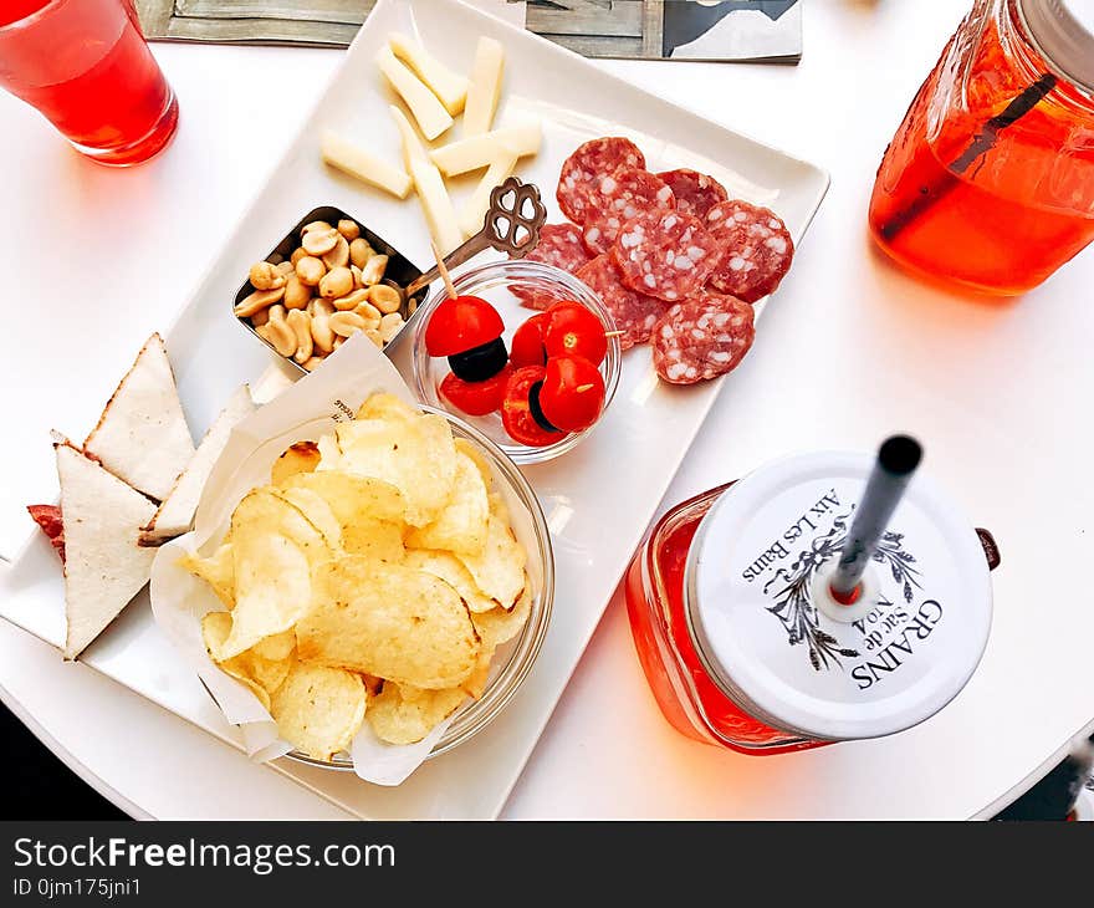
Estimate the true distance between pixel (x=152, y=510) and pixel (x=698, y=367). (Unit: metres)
0.222 m
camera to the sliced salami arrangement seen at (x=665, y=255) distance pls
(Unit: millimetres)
664 mm
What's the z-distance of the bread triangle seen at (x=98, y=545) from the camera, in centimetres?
61.8 cm
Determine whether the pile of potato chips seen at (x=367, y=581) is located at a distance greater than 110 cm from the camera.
No
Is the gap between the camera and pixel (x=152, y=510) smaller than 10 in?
No
